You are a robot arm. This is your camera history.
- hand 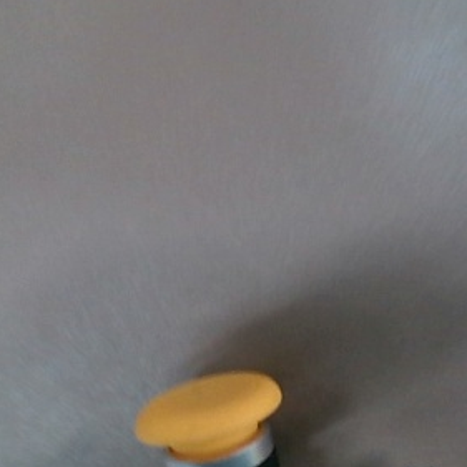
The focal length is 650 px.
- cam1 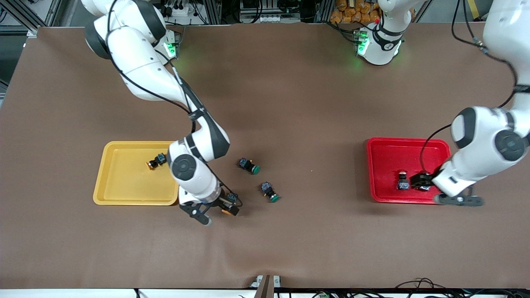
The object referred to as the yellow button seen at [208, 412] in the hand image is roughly 3.8 cm long.
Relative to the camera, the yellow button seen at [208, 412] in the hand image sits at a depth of 16.4 cm.
